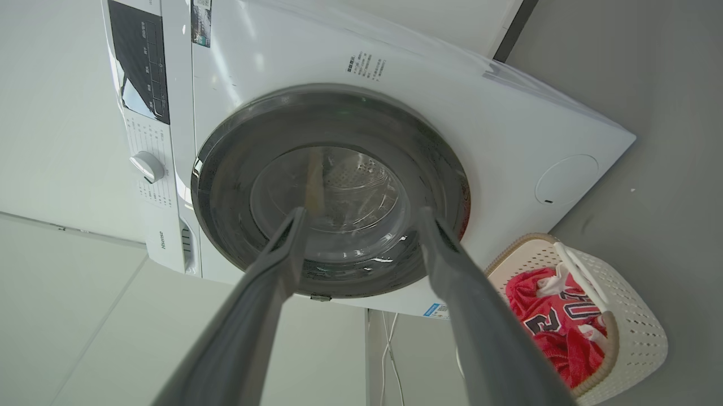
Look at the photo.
Relative to the camera, the spot at [406, 270] is deeper than the spot at [197, 160] by 167 mm.
Relative to the camera, the spot at [453, 377] is deeper than the spot at [192, 66] by 426 mm.
The straight-line distance between the spot at [53, 308] and the spot at [81, 316] is 132 mm.
Comparing the spot at [383, 290] and the spot at [81, 316], the more distant object is the spot at [81, 316].
The spot at [53, 308] sits 1163 mm from the camera.
